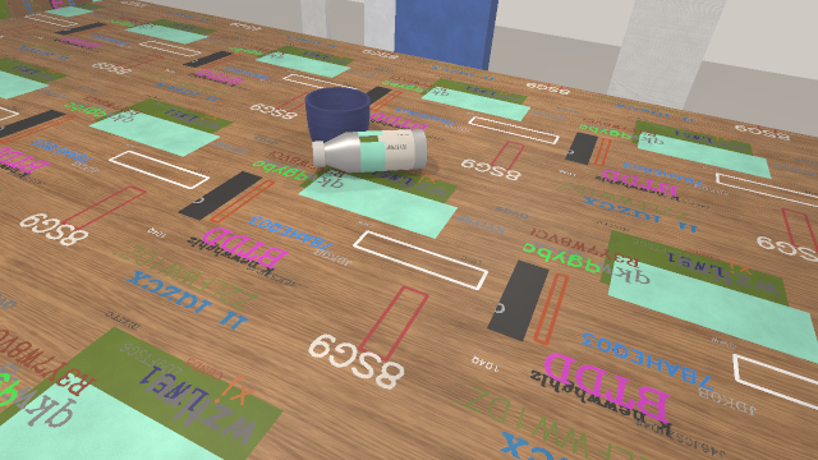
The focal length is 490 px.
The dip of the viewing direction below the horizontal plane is 36 degrees.
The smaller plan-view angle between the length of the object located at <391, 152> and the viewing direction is 76 degrees.
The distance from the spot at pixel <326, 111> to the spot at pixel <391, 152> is 10.5 cm.
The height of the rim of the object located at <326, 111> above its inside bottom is 5.3 cm.
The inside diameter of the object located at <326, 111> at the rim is 7.8 cm.
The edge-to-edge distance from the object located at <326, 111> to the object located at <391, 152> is 2.6 cm.
